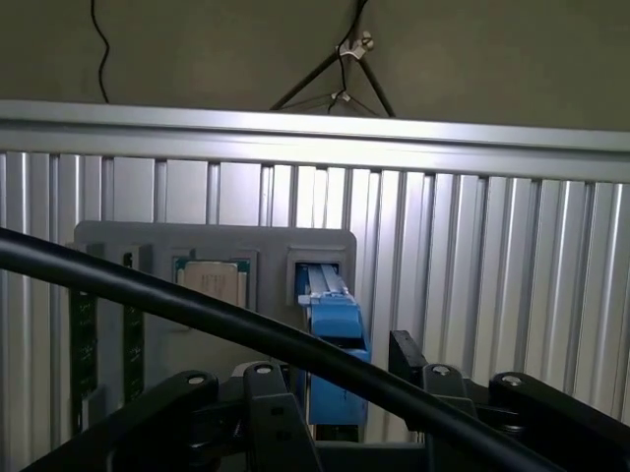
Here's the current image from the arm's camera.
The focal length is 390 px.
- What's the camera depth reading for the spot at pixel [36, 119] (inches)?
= 11.0
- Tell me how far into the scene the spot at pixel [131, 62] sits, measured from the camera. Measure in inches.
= 43.3
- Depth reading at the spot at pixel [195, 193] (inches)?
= 11.3
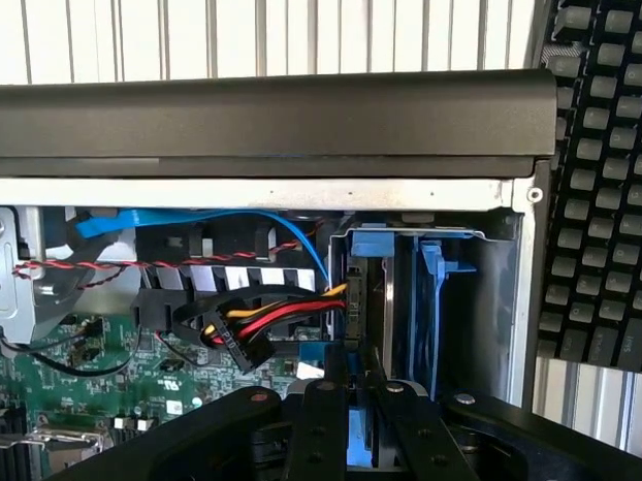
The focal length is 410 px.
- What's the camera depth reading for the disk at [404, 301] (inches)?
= 7.9
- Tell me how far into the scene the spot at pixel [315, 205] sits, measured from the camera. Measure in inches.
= 5.8
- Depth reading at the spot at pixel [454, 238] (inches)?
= 7.3
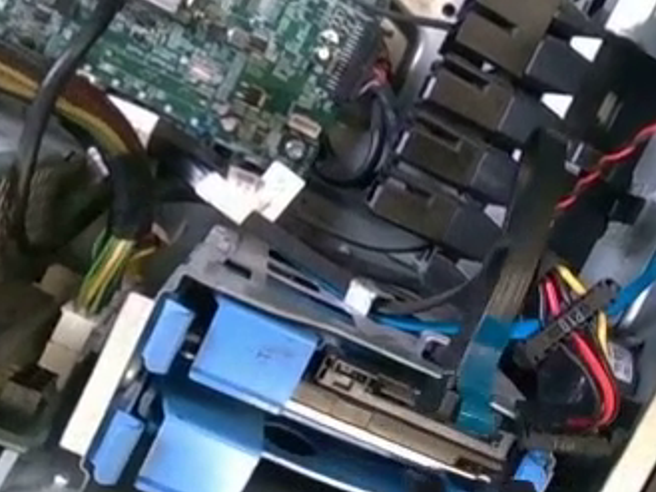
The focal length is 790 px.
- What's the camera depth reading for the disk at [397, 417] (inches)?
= 8.5
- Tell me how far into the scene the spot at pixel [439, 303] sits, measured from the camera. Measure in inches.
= 9.8
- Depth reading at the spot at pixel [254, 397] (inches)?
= 8.0
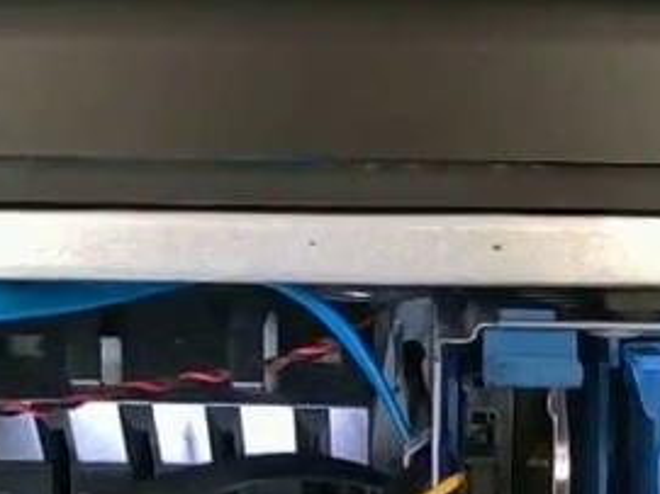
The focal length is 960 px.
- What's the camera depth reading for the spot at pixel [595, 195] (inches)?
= 5.7
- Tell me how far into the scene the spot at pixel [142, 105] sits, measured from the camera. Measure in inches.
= 5.9
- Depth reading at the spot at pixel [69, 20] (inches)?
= 5.9
